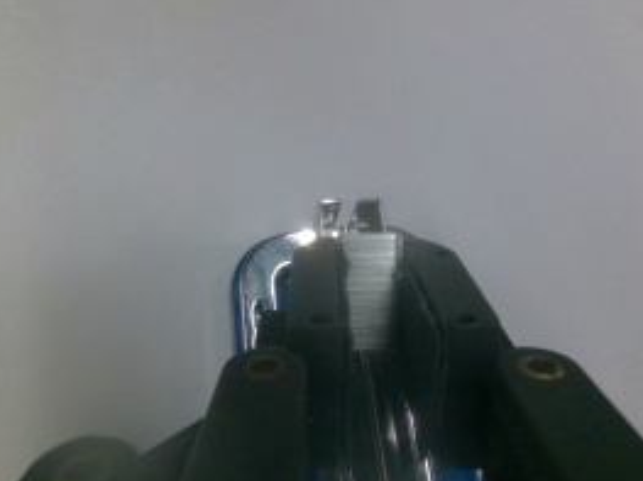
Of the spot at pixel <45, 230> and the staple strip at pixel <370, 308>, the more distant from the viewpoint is the spot at pixel <45, 230>.
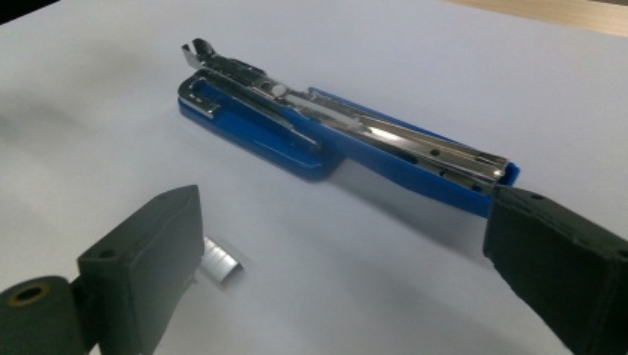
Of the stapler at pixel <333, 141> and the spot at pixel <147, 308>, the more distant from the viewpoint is the stapler at pixel <333, 141>.
